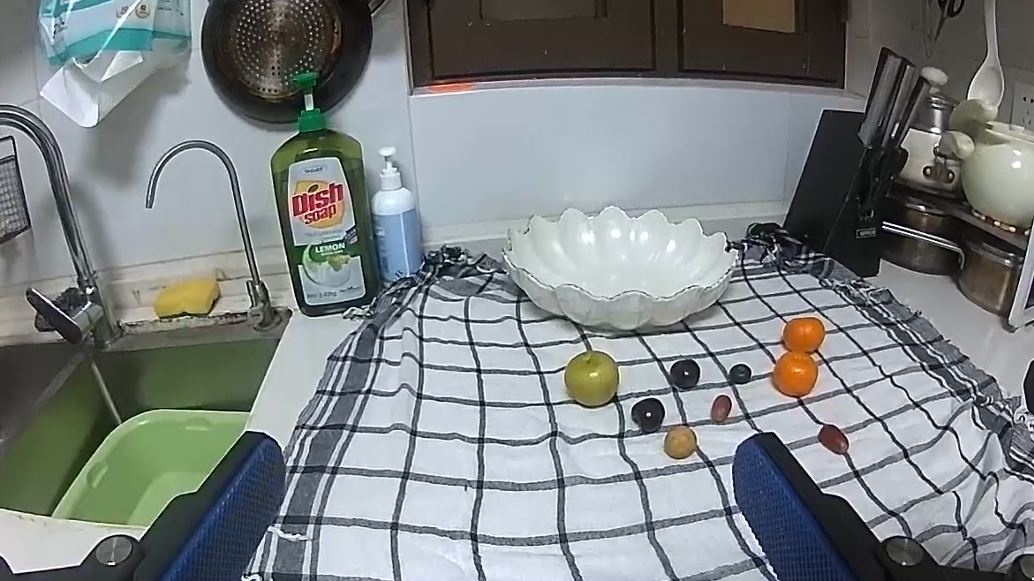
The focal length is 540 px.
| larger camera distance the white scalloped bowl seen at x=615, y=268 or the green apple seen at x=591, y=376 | The white scalloped bowl. |
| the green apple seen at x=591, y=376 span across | 4.7 centimetres. |
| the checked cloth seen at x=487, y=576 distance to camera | 30.8 centimetres. |
